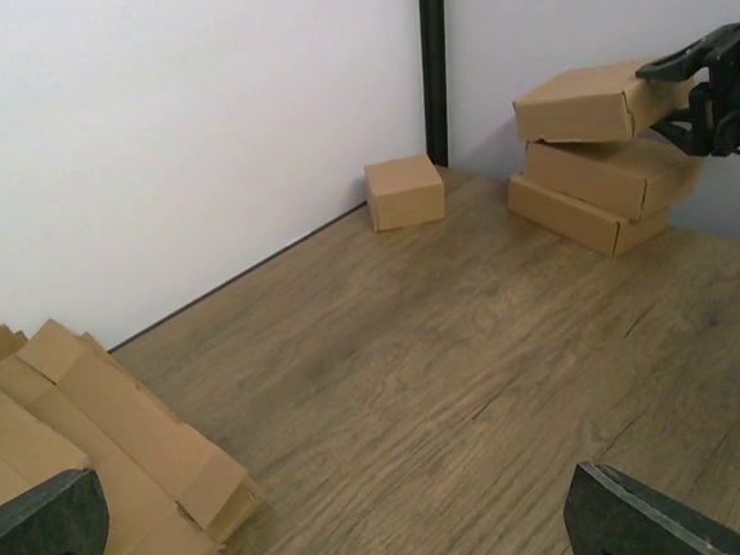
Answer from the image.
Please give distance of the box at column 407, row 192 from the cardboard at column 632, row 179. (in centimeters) About 28.4 cm
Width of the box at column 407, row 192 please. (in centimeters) About 10.9 cm
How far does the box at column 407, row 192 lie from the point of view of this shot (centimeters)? About 72.6 cm
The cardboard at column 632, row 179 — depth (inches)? About 22.2 in
